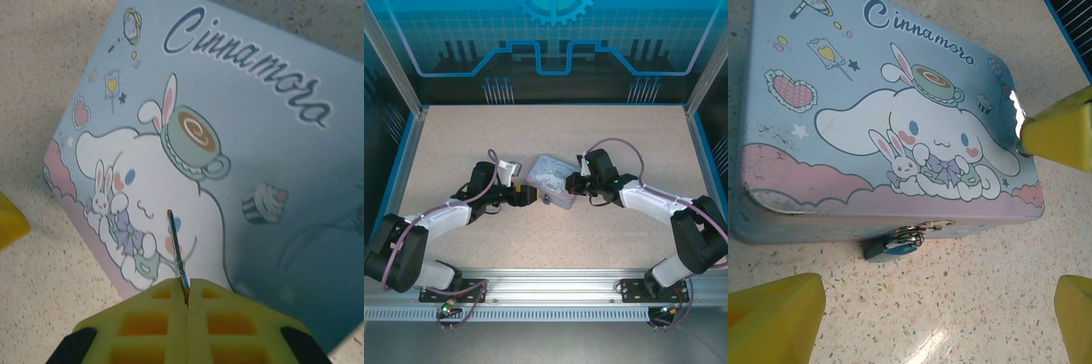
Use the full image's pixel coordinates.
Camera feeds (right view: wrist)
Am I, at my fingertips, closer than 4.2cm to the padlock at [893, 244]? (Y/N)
N
